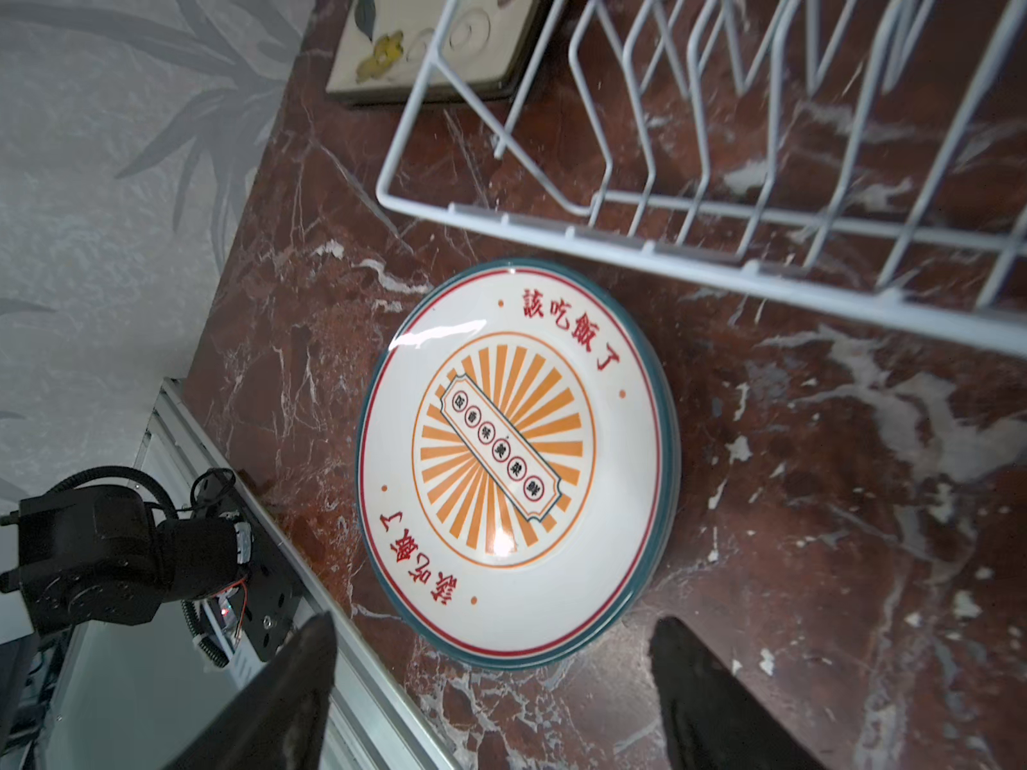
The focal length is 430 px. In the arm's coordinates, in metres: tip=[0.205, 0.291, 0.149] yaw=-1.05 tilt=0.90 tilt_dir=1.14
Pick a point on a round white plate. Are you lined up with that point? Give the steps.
Round white plate: at (518, 442)
Where the gripper would land if lowered straight down: (640, 566)
Offset right in the image ~ -0.069 m
Offset up in the image ~ 0.055 m
Image right, in the arm's axes = (cos(yaw), sin(yaw)) = (cos(-1.05), sin(-1.05)) = (0.498, -0.867)
Image up, in the arm's axes = (-sin(yaw), cos(yaw)) = (0.867, 0.498)
Move = offset right * image right + offset up * image up = -0.069 * (0.498, -0.867) + 0.055 * (0.867, 0.498) = (0.013, 0.087) m
Target = tip + move = (0.205, 0.291) + (0.013, 0.087) = (0.218, 0.378) m
Distance to move = sqrt(0.013**2 + 0.087**2) = 0.088 m
Lined up (within 0.02 m)? 0.088 >= 0.02, so no
